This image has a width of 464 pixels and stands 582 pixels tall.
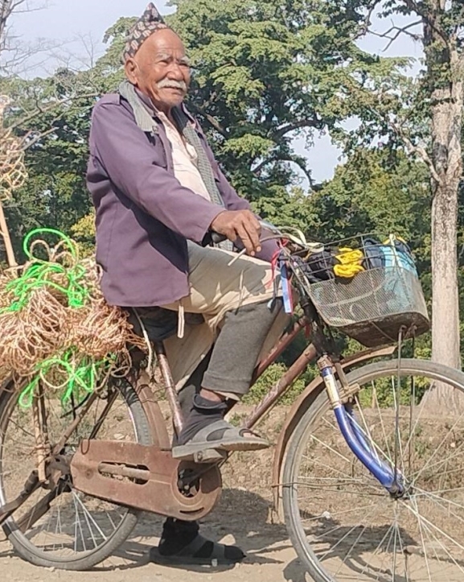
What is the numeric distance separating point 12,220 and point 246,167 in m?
5.78

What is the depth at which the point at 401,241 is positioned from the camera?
3.09 meters

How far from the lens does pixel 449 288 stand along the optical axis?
12.9m

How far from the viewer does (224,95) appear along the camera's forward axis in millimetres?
20875

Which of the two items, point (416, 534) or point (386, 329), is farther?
point (416, 534)

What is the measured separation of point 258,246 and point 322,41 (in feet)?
52.2

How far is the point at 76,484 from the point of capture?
372cm

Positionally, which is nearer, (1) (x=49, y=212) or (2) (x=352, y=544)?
(2) (x=352, y=544)

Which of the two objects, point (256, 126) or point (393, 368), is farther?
point (256, 126)

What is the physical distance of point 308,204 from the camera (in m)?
20.6

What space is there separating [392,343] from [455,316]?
1011 cm

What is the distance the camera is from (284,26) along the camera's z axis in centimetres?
2061

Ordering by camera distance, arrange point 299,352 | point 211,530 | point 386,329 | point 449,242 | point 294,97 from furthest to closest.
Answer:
point 294,97 → point 449,242 → point 211,530 → point 299,352 → point 386,329

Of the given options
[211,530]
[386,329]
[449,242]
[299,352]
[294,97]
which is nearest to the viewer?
[386,329]

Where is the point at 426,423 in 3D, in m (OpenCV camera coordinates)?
(1.37, 0.93, 6.18)

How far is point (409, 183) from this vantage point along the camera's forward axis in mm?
23016

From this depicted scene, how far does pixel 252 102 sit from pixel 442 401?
18.3 metres

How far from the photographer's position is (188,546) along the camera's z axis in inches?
154

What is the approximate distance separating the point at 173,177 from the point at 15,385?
138 centimetres

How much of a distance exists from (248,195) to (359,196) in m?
2.61

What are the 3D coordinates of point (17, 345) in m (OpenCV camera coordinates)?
(-0.87, 0.22, 3.58)

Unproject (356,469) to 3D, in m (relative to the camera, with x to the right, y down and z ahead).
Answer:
(0.63, 0.90, 4.45)

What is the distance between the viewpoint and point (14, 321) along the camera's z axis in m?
3.61
